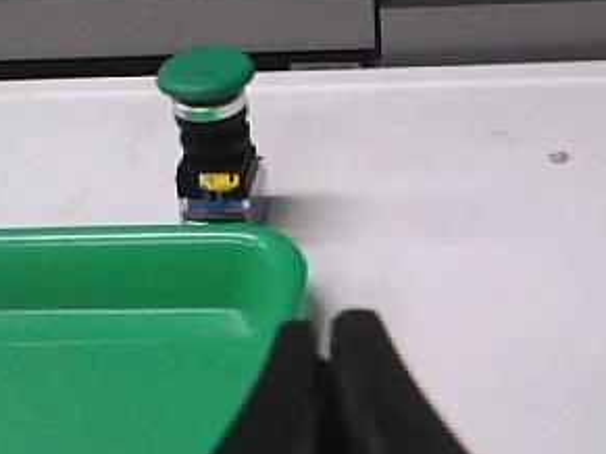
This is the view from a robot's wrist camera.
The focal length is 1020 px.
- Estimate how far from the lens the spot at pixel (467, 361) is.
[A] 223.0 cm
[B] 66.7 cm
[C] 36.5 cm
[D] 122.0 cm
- C
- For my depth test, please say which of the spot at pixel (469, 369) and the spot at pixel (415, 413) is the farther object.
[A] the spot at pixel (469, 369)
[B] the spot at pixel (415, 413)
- A
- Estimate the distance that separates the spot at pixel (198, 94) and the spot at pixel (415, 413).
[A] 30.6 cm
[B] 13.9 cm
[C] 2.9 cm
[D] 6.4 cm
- A
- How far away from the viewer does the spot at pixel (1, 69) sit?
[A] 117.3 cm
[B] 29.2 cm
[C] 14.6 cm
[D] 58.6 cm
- D
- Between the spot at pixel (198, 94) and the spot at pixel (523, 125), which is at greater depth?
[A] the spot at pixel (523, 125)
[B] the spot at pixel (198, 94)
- A
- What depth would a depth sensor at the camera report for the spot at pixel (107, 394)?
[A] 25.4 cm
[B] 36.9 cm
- B
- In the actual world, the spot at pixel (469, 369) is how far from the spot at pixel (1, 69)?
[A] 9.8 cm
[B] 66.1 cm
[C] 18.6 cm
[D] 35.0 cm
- D
